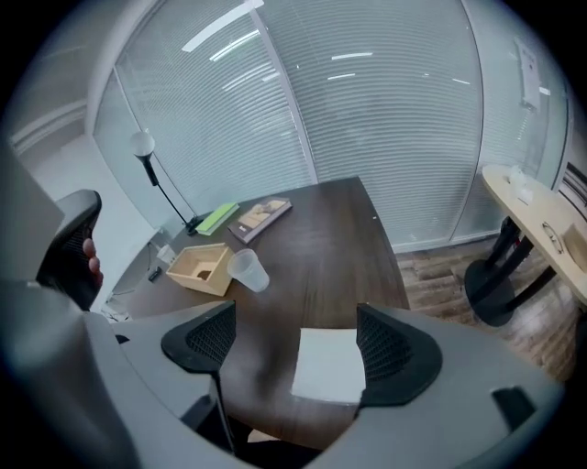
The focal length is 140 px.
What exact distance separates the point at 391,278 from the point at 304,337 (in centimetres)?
20.0

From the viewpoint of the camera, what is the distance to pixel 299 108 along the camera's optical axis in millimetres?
512

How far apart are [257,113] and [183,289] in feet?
2.769

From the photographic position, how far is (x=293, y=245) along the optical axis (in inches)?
15.43

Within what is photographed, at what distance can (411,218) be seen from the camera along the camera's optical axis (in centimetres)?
78.4

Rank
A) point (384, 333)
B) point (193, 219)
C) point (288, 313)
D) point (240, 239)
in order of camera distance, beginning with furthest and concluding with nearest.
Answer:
point (193, 219), point (240, 239), point (288, 313), point (384, 333)

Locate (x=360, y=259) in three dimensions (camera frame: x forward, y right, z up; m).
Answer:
(0.290, 0.149, -0.055)

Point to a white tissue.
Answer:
(329, 367)

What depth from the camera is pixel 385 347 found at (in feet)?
0.157

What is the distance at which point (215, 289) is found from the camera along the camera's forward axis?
306 millimetres

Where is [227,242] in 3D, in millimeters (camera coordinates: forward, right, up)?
(523, -264, -28)

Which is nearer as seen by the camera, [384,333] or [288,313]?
[384,333]

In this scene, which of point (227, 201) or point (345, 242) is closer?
point (345, 242)

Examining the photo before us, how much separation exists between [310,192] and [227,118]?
24.32 inches

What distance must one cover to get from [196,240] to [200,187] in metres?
0.525

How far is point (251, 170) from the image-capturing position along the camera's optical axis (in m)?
0.786

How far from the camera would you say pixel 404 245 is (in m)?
0.918

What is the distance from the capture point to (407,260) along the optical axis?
928mm
